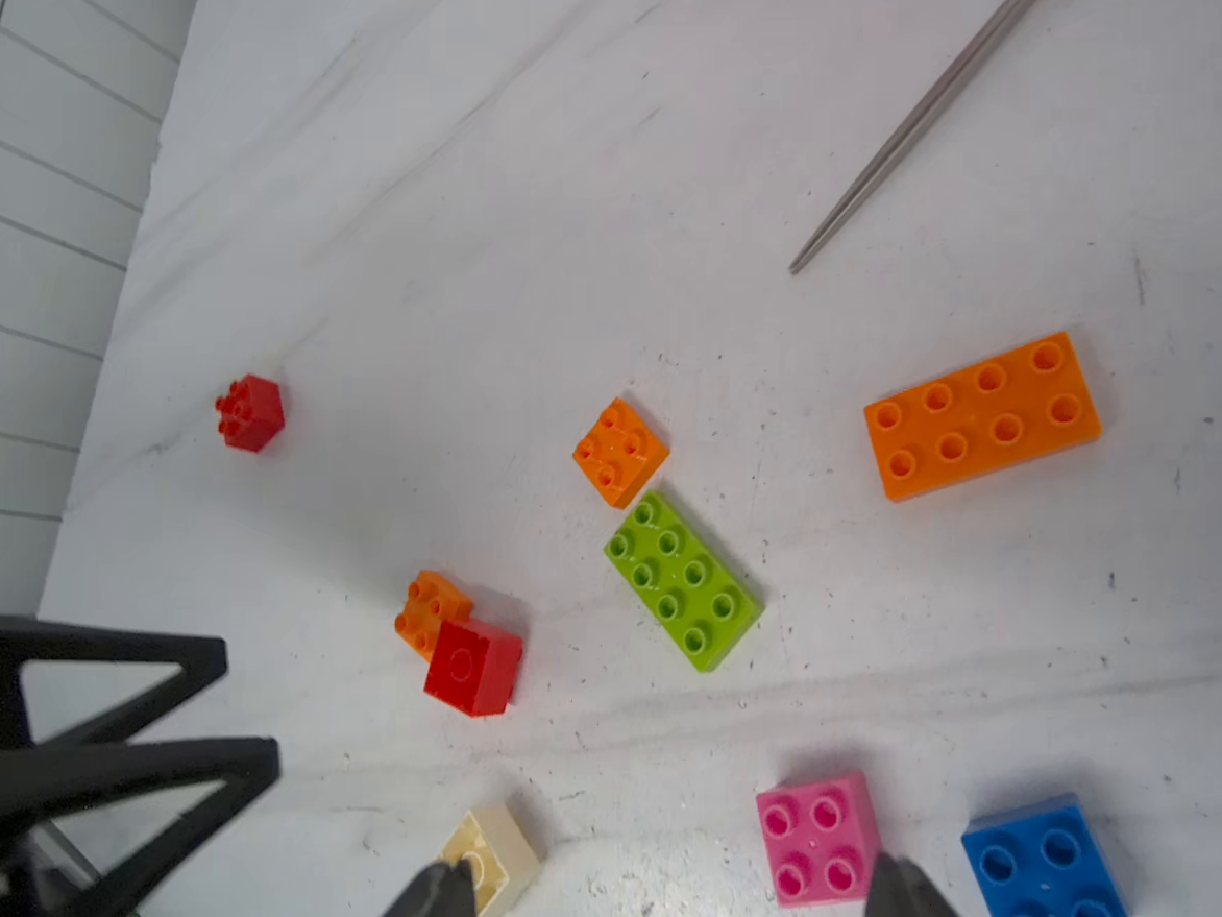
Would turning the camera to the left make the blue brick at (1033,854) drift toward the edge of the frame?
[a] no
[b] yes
[b]
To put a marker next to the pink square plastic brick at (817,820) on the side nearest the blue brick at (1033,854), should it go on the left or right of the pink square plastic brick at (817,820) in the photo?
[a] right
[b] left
[a]
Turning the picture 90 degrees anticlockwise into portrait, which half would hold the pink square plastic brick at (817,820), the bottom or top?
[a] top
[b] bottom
[a]
